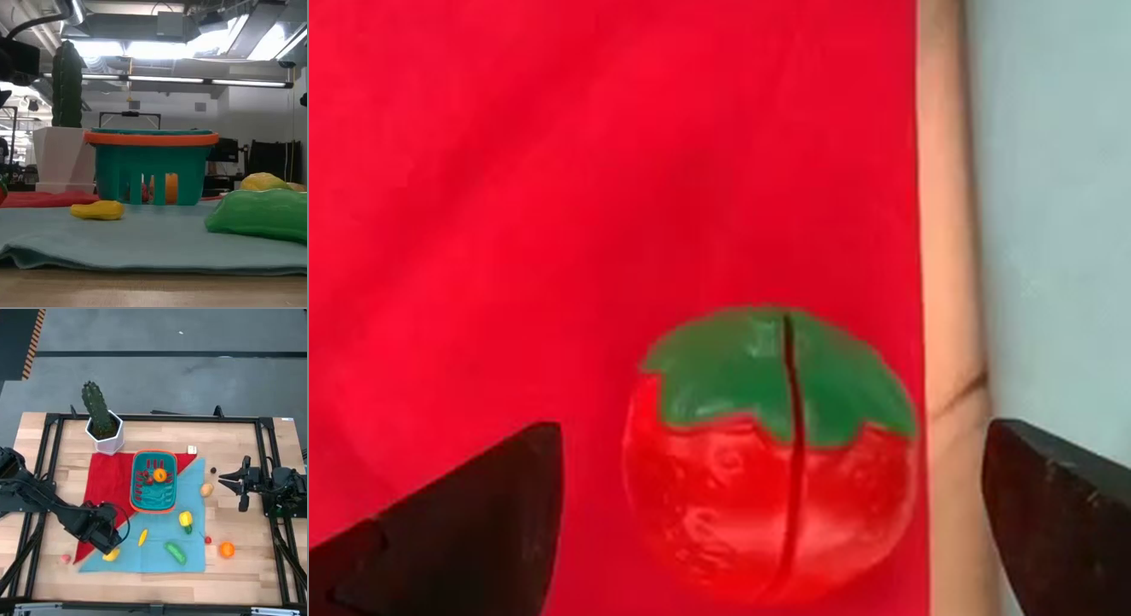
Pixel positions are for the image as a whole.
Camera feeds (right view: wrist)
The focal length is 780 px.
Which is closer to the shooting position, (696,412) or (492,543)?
(492,543)

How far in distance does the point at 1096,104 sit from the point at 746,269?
69 mm

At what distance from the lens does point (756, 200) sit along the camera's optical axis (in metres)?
0.138

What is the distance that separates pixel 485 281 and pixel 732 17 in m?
0.065

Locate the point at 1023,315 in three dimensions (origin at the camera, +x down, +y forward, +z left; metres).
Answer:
(0.001, 0.138, -0.053)

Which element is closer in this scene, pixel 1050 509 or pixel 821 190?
pixel 1050 509

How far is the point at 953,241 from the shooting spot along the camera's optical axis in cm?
14.1

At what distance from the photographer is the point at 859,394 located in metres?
0.108

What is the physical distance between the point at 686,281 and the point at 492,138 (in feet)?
0.144

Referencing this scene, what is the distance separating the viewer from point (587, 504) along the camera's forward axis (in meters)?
0.135

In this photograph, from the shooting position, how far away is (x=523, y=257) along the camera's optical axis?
0.451 feet

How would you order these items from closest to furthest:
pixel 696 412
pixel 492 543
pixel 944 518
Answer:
pixel 492 543
pixel 696 412
pixel 944 518

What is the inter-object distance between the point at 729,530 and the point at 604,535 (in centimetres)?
4.0

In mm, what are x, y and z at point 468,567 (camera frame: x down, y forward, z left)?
(23, 69, 23)

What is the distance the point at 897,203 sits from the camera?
0.453 ft

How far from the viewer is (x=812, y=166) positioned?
0.138 meters

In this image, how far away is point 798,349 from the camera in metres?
0.110
